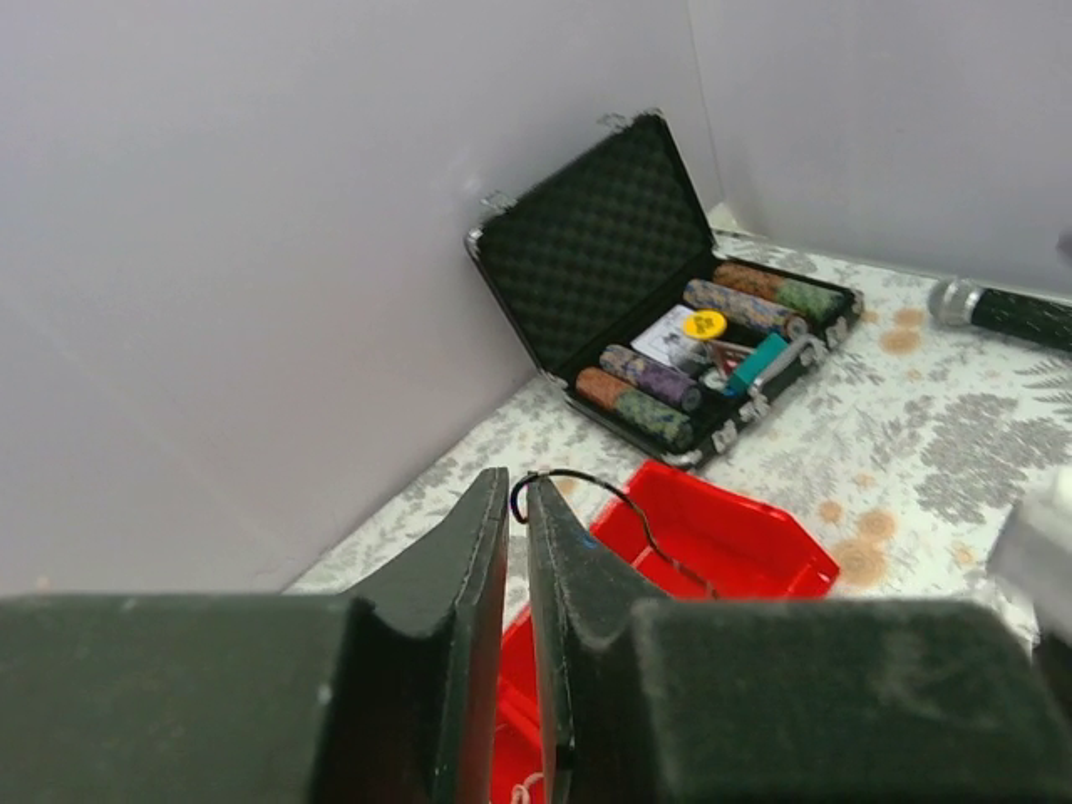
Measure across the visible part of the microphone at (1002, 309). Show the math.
True span ≈ 4.0 cm
Edge pixels: (998, 332), (1007, 291)
Apparent span = √((1007 − 998)² + (332 − 291)²) = 42 px
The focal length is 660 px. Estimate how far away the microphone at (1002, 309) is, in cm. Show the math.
Depth = focal length × true span / apparent span = 660 × 4.0 / 42 = 62.9 cm
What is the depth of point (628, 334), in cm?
82.9
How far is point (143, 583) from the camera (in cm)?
66.4
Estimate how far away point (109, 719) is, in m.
0.030
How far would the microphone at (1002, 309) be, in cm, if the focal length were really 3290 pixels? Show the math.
Depth = focal length × true span / apparent span = 3290 × 4.0 / 42 = 313.3 cm
